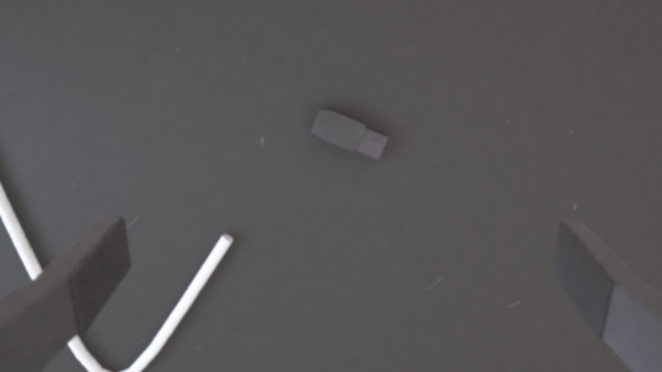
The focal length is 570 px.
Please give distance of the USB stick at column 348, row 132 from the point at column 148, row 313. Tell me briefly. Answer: It comes to 5.8 inches.
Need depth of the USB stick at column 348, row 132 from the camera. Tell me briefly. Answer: It's 10.6 inches away.
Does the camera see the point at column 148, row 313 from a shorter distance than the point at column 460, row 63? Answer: No
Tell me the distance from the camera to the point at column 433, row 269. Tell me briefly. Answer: It's about 11.7 inches away.
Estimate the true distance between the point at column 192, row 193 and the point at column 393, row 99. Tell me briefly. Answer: Roughly 4.3 inches in a straight line.
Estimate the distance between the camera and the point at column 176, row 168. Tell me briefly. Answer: Roughly 11.2 inches from the viewpoint.
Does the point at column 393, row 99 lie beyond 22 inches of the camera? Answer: No
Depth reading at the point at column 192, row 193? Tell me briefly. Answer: About 11.4 inches from the camera.
